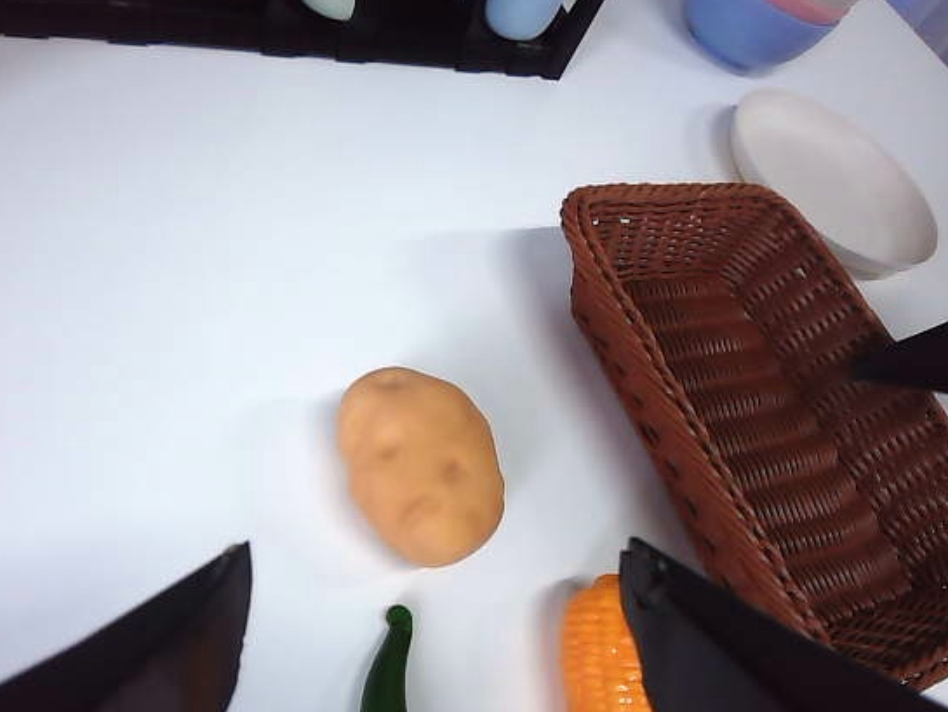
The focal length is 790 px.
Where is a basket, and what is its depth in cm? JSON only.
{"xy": [738, 389], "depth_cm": 47.8}
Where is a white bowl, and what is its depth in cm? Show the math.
Pixel: (832, 173)
Edges: (738, 103), (926, 261)
Apparent span = sqrt((926 - 738)**2 + (261 - 103)**2) = 246 px
Physical span ~ 19.9 cm
Depth = focal length * physical span / apparent span = 790 * 19.9 / 246 = 63.9 cm
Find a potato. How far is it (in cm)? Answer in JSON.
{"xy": [420, 463], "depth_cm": 31.3}
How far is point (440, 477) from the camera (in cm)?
31.2
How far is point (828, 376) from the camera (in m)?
0.48
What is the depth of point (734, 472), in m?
0.44
